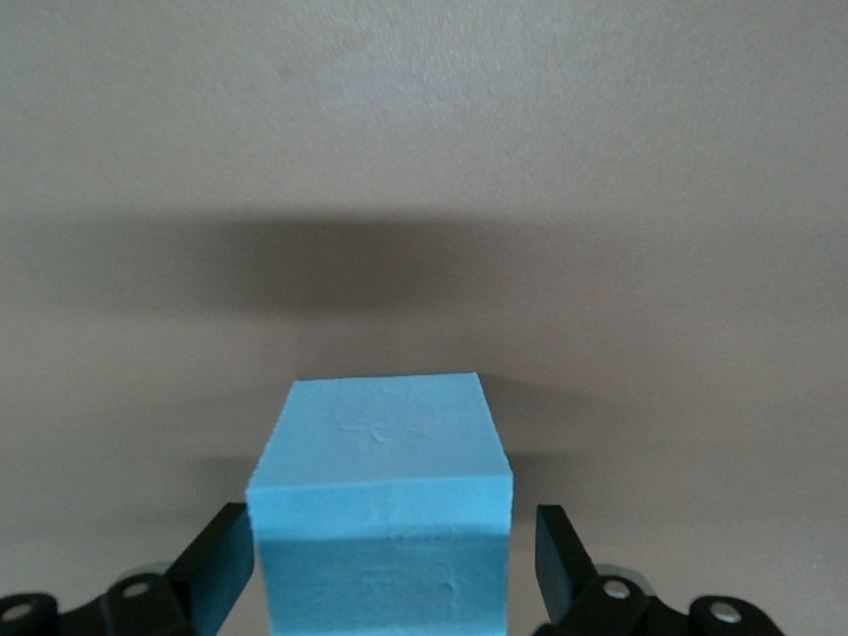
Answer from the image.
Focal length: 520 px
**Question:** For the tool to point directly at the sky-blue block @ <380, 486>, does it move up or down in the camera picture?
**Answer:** Up.

